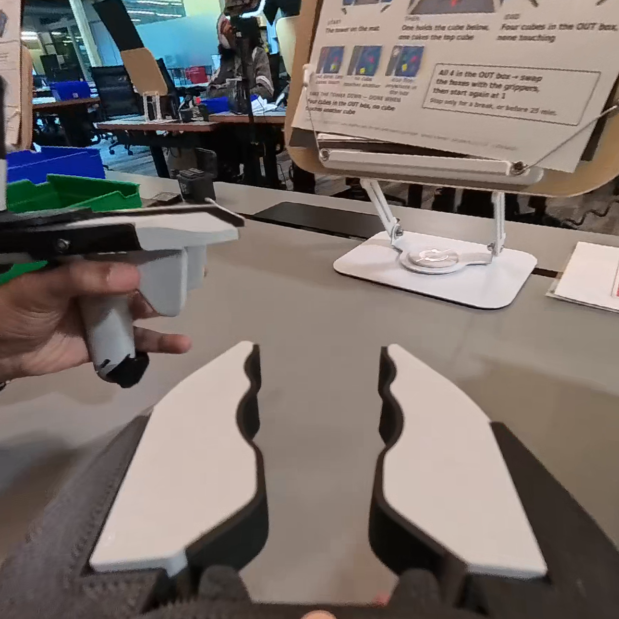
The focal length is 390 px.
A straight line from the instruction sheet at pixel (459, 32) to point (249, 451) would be 403 millimetres long.
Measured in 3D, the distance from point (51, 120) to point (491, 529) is 5254 millimetres.
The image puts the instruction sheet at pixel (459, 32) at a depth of 359 millimetres.
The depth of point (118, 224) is 222 millimetres.
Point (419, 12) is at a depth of 380 millimetres.
